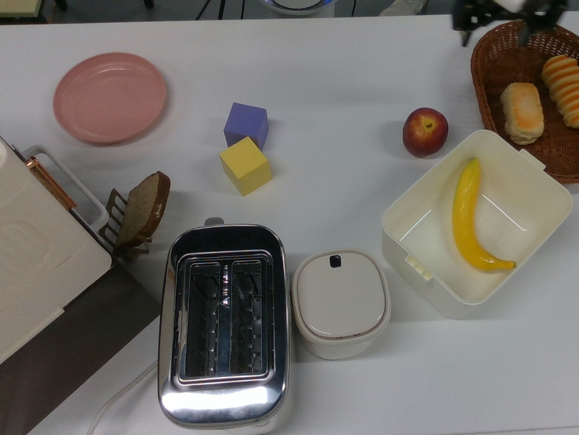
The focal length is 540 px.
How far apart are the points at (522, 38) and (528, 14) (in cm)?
7.7
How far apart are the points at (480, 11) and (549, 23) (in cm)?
9.8
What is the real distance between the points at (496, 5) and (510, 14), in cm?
3.0
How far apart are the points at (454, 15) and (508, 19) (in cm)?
7.2
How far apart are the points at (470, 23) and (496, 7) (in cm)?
4.5
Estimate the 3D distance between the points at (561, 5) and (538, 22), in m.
0.050
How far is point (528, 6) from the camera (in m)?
0.667
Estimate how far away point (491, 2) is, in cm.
70.0
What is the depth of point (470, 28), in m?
0.749
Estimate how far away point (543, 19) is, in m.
0.752
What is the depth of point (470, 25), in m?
0.744
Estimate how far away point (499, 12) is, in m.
0.707
